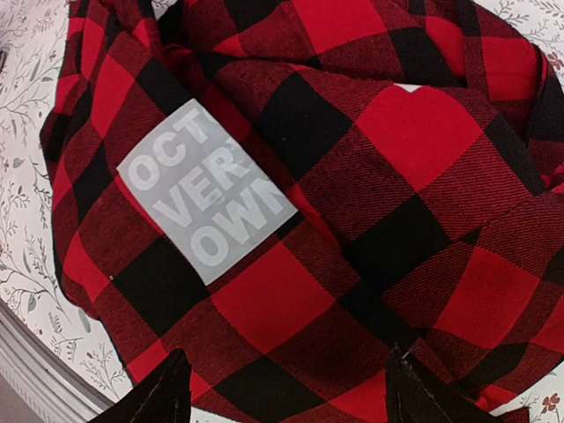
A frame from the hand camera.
Query: If this image were projected onto a see-through screen, is the flannel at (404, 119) on the left or right for viewers behind the screen?
Result: left
Query: Scanning sideways across the image, starting from which edge, right or left, would the flannel turn up later?
Result: left
